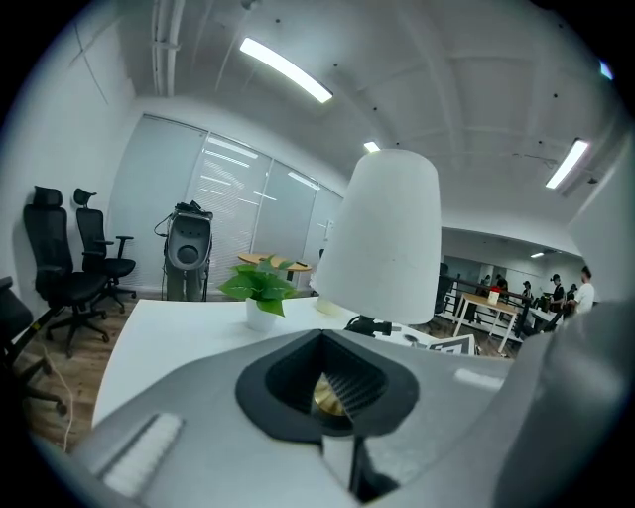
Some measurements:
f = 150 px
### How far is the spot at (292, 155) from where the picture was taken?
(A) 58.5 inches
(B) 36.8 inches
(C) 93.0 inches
C

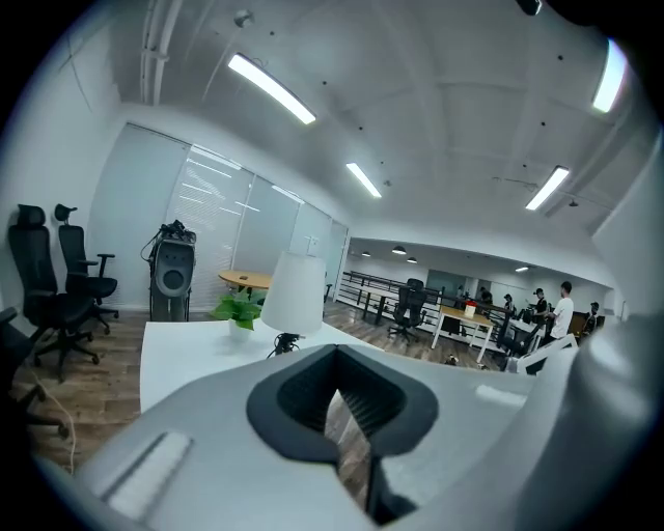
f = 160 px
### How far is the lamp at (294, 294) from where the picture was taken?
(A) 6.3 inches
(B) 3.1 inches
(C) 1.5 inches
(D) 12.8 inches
D

